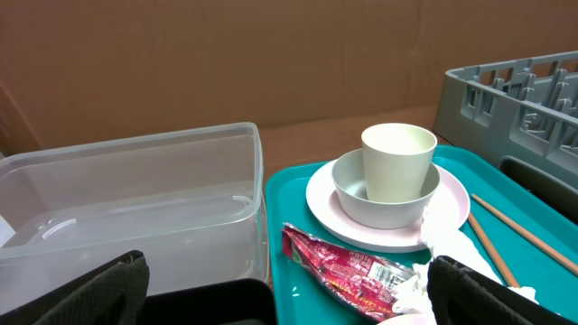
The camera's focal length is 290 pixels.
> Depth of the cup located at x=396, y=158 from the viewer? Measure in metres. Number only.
0.294
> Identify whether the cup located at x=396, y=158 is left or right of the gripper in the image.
right
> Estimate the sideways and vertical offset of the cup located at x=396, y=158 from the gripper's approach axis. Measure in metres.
right by 0.108, down by 0.053
